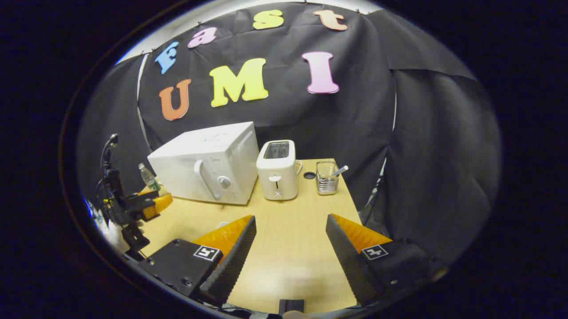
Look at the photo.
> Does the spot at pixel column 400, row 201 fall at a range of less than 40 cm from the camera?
No
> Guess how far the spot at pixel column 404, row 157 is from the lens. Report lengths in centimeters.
63.6 cm
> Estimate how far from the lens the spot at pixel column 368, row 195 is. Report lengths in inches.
41.2 in
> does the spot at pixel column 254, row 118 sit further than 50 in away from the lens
No
